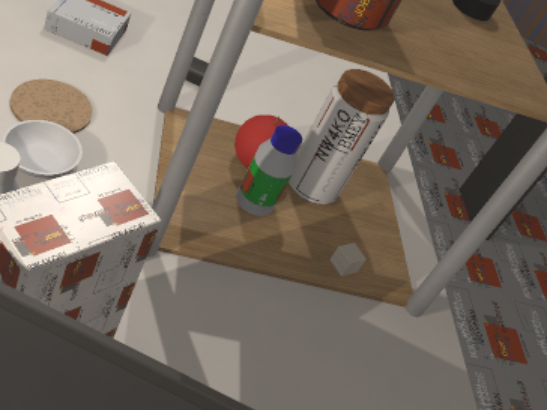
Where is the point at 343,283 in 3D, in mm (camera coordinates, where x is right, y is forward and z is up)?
(72, 778, -80)

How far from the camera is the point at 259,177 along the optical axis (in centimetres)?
76.5

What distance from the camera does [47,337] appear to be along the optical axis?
1.330 ft

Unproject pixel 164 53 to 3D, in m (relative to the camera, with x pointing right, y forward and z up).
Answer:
(-0.143, 0.950, 0.200)

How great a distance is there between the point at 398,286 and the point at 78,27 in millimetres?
486

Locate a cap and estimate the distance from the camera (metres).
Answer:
(475, 0), 0.692 metres

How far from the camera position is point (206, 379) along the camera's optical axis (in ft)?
2.119

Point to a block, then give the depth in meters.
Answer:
[347, 259], 0.771 meters

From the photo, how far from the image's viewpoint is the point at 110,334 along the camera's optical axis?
23.34 inches

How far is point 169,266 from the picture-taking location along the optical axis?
0.713 m

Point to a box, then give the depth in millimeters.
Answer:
(87, 21), 885 millimeters

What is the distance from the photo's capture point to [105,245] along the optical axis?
48.0 cm

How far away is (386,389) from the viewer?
71.3 centimetres

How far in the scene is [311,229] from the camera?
2.679 ft
